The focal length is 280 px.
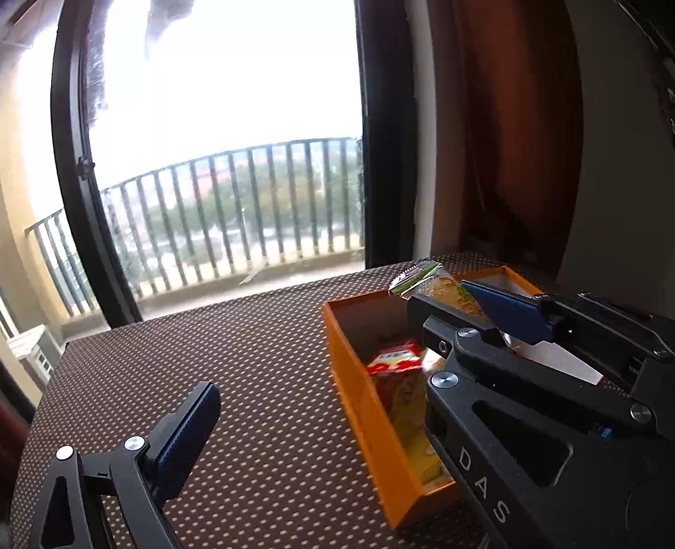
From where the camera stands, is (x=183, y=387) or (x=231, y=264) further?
(x=231, y=264)

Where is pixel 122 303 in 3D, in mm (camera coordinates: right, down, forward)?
(-521, 55, 551)

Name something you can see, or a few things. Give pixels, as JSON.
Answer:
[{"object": "red packet", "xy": [394, 358]}, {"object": "box", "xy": [359, 400]}, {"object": "held jelly packet", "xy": [442, 284]}]

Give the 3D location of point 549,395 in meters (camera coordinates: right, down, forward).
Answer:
(0.064, 0.034, 0.063)

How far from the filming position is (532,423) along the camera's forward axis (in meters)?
0.059

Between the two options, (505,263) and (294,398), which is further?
(505,263)

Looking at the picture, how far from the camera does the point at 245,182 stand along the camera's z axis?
2.076ft

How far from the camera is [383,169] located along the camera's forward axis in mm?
671

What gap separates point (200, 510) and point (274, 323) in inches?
12.63

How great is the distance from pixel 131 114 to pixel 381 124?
1.890 feet

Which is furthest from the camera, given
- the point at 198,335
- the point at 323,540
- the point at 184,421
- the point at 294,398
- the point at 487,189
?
the point at 487,189

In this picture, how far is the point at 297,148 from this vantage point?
2.092 feet

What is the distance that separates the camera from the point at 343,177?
0.711 meters

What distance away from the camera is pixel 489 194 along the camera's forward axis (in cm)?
59.3

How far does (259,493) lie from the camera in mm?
219

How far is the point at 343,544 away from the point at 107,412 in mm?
379

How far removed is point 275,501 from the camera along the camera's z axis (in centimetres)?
21.2

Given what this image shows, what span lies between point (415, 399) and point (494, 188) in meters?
0.539
